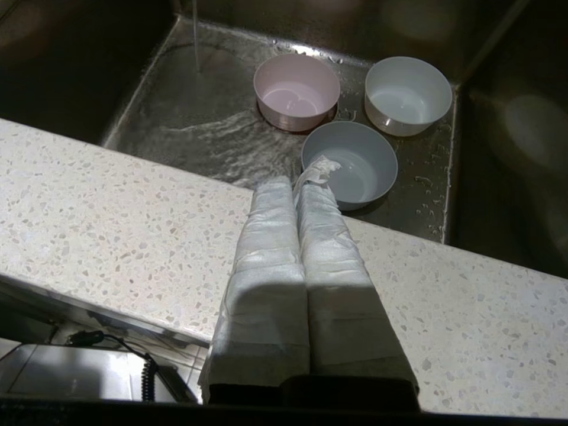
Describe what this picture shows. A gripper with two fingers wrapped in white material reaches over a speckled pale counter toward a metal sink holding three bowls, one pink, one white and one grey, with water running at the left.
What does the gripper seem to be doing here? It seems to be handling bowls in a sink, perhaps to wash them or pick them up.
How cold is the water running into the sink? The photo can't show the water's temperature, so I can't tell.
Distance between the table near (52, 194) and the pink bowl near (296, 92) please 42.0 centimeters
